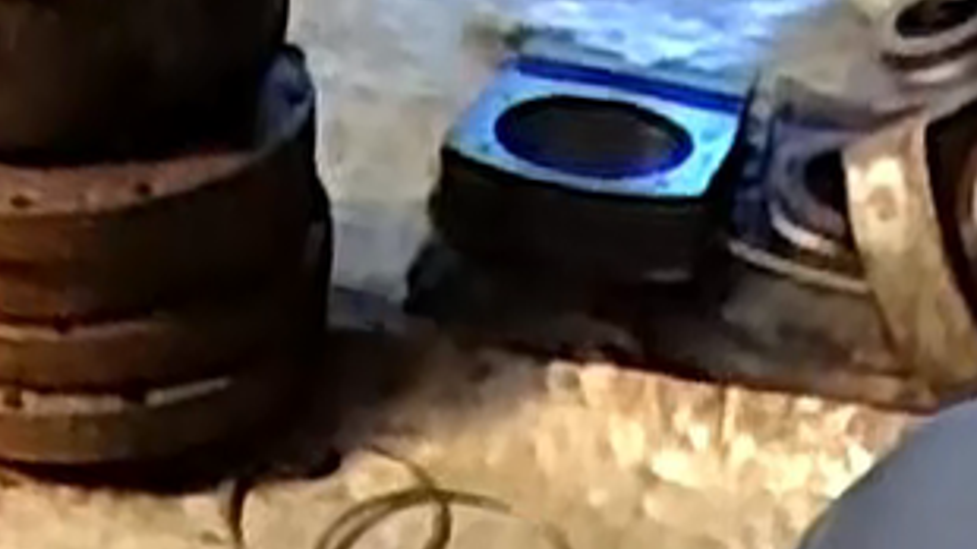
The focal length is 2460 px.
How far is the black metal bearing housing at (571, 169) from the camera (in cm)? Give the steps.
Opposite edges: (441, 142), (725, 197)
True size ≈ 14.2 cm
Size in pixels = sqrt((725 - 441)^2 + (197 - 142)^2) = 289 px
Distance = focal length * true size / size in pixels = 2460 * 14.2 / 289 = 120.9 cm
